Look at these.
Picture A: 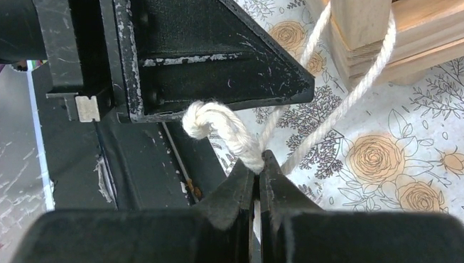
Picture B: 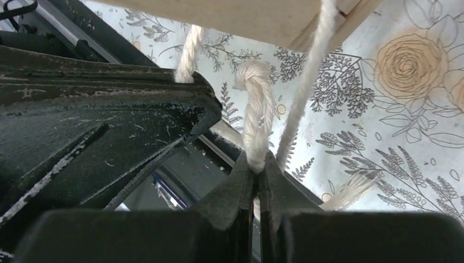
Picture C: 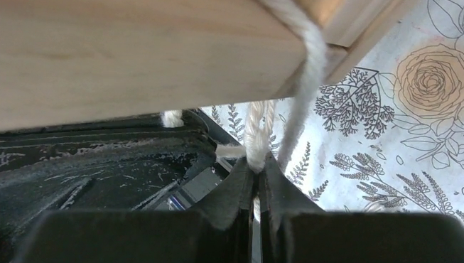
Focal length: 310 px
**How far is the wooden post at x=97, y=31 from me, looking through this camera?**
1.3 in

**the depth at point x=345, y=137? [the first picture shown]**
9.5 in

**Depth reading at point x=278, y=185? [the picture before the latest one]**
3.8 in

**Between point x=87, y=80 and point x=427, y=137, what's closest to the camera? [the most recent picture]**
Point x=87, y=80

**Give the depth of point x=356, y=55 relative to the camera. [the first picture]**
5.3 in

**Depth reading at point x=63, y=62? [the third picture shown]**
1.3 in

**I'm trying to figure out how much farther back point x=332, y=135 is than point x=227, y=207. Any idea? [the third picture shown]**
4.4 in

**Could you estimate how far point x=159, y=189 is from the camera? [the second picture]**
12.4 in

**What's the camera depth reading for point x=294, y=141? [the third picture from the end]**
10.0 in

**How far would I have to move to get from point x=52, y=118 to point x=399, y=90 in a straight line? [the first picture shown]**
13.9 in

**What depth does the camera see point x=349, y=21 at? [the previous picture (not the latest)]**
4.1 in

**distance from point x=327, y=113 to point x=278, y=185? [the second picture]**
5.0 in

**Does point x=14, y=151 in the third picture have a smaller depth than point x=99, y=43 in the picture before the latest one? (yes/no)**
Yes

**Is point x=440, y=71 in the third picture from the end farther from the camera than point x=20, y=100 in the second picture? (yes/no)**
Yes

